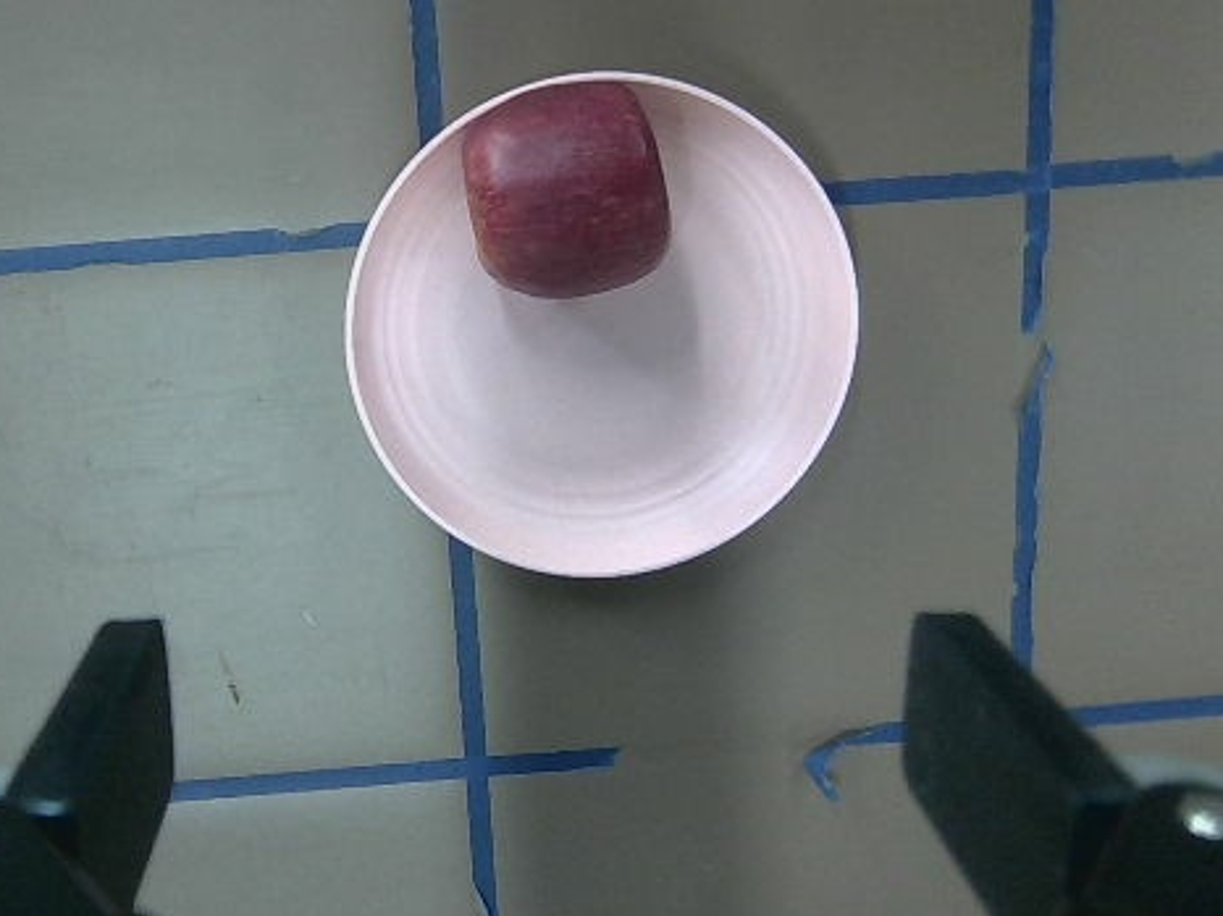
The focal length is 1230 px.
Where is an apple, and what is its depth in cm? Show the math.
Pixel: (568, 198)
Edge pixels: (545, 86), (586, 295)
Span in pixels = √((586 - 545)² + (295 - 86)²) = 213 px
Actual span ≈ 7.2 cm
Distance from the camera = focal length × actual span / span in pixels = 1230 × 7.2 / 213 = 41.6 cm
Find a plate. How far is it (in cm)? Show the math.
Pixel: (610, 434)
Edge pixels: (419, 506), (783, 142)
Span in pixels = √((783 - 419)² + (506 - 142)²) = 515 px
Actual span ≈ 19.5 cm
Distance from the camera = focal length × actual span / span in pixels = 1230 × 19.5 / 515 = 46.6 cm
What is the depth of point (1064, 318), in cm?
49.7
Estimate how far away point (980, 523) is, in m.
0.515
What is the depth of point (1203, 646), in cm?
52.9
